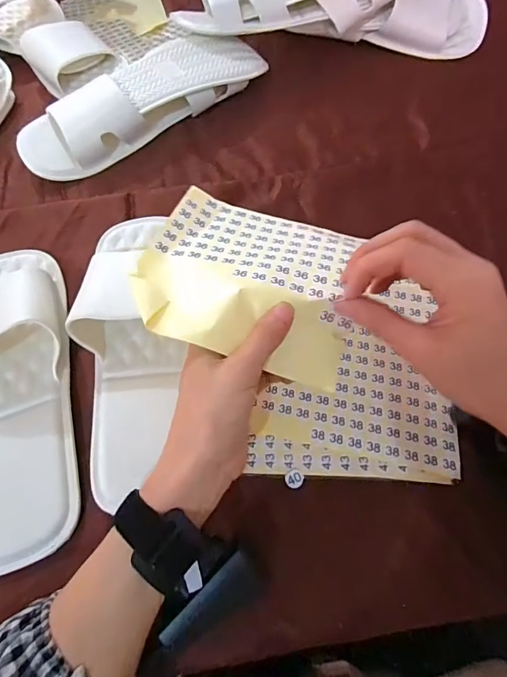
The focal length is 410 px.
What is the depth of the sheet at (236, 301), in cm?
31.3
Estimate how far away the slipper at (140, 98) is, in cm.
51.8
